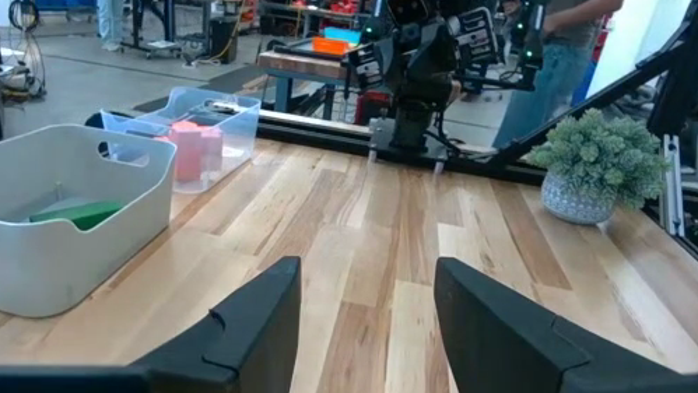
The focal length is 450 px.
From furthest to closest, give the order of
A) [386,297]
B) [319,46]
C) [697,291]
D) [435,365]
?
[319,46], [697,291], [386,297], [435,365]

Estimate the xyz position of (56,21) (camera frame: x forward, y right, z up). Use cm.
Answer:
(496.4, -329.0, 196.8)

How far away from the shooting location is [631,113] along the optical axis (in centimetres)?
68.4

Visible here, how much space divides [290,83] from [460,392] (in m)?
1.68

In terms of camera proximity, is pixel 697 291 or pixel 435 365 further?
pixel 697 291

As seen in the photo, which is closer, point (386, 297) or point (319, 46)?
point (386, 297)

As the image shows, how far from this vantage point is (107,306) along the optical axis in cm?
33.7

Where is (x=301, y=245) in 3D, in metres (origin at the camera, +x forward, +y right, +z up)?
(0.465, -0.049, -0.050)

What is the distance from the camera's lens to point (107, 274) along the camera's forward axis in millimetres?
364

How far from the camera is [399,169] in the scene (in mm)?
716

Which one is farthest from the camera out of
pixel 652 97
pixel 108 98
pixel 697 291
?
pixel 108 98

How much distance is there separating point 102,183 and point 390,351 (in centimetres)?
34.7

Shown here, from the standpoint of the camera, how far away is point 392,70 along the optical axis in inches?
24.24

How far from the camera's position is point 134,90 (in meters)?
4.07

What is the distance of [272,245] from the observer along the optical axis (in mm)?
457

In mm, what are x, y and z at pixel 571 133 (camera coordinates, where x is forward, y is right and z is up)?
(573, 277, 78)

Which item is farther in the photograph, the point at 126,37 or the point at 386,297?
the point at 126,37

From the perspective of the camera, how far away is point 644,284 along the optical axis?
0.49 m

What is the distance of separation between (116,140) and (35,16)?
5177mm

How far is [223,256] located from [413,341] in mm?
193

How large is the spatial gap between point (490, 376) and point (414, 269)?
0.38 metres

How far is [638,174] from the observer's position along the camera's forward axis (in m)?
0.54

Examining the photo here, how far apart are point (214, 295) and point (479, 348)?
32.0 cm
